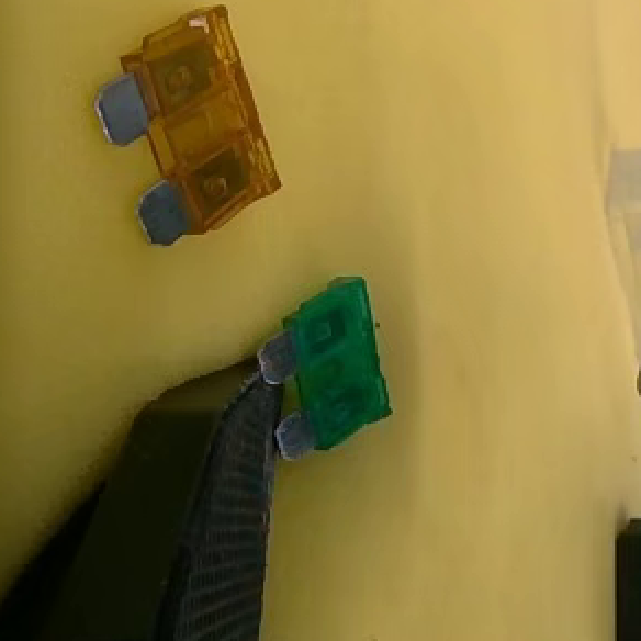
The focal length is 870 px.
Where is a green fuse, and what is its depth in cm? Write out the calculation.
Pixel: (323, 345)
Opposite edges: (307, 302), (339, 441)
Apparent size = √((339 − 307)² + (441 − 302)²) = 143 px
Physical size ≈ 1.7 cm
Distance = focal length × physical size / apparent size = 870 × 1.7 / 143 = 10.3 cm
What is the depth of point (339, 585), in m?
0.109
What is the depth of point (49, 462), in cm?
7.0
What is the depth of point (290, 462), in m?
0.100
